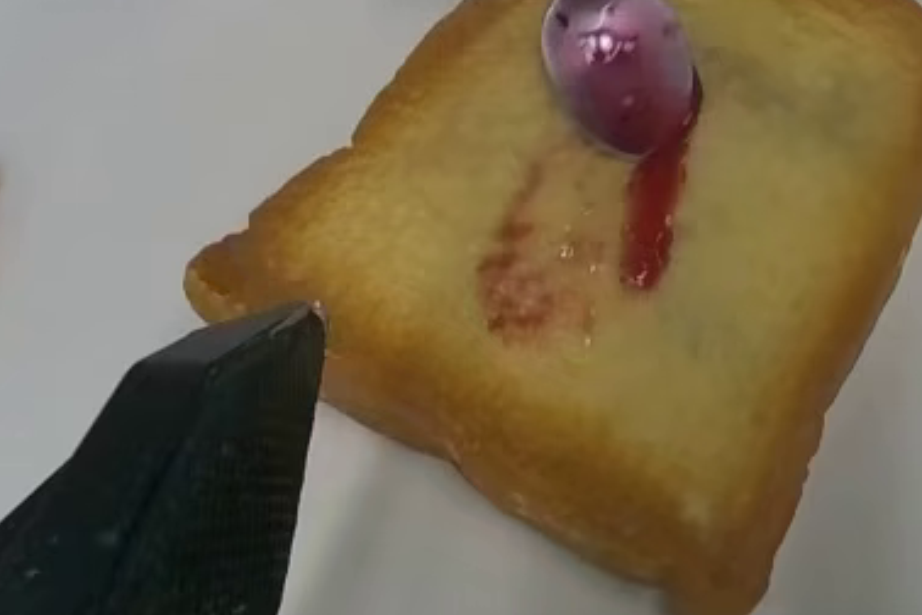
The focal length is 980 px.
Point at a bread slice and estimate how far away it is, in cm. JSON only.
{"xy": [642, 423], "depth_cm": 15.4}
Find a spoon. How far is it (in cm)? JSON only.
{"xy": [615, 45], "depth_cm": 17.0}
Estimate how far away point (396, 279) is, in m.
0.172
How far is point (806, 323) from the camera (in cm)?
16.3
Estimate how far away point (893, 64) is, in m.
0.193
